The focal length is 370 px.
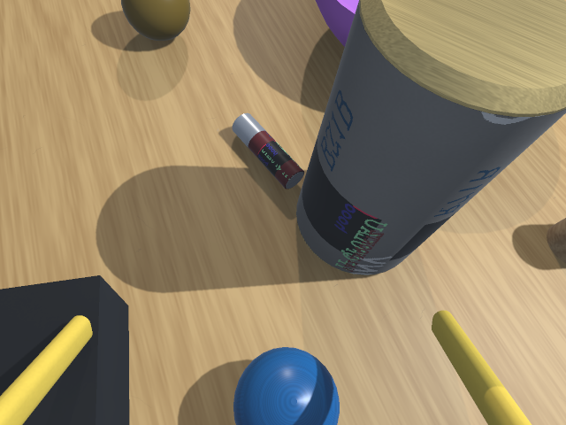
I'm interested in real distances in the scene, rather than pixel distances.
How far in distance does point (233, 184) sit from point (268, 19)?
5.97 inches

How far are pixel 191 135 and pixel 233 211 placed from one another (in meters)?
0.06

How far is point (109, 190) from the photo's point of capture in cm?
19.5

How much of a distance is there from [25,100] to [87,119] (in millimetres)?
39

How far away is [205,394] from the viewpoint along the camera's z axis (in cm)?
15.5

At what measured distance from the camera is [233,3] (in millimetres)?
286

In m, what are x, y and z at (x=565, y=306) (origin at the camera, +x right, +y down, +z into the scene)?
(0.149, 0.050, 0.195)

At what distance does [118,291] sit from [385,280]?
0.427 feet

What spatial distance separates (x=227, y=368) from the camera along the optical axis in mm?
161

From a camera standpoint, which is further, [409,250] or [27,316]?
[409,250]

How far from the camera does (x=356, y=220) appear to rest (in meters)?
0.14

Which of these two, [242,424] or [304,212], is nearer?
[242,424]

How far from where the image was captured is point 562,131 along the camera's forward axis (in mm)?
260

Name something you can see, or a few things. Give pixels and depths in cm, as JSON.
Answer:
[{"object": "can", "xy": [426, 120], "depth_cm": 9.4}, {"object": "battery", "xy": [268, 150], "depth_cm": 20.4}, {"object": "ball", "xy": [286, 390], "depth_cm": 12.3}, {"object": "block", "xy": [95, 367], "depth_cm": 11.8}]

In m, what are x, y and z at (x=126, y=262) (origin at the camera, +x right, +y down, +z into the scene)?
(-0.075, 0.024, 0.178)

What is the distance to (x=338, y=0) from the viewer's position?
0.21 meters

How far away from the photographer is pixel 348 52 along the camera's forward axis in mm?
108

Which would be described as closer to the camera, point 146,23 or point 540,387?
point 540,387
